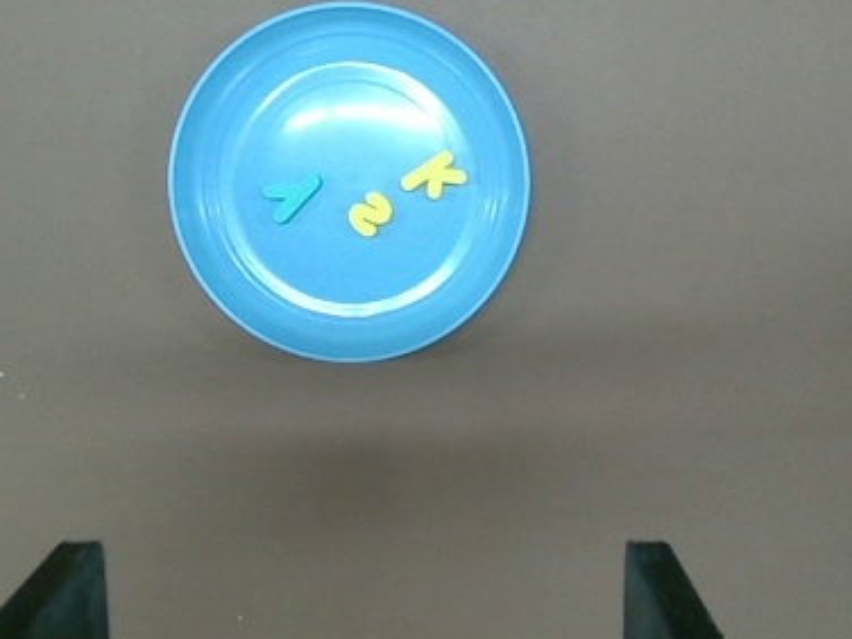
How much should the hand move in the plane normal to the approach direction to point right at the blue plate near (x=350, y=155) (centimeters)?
left: 3.2, up: 7.3
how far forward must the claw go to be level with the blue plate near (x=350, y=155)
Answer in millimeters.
340
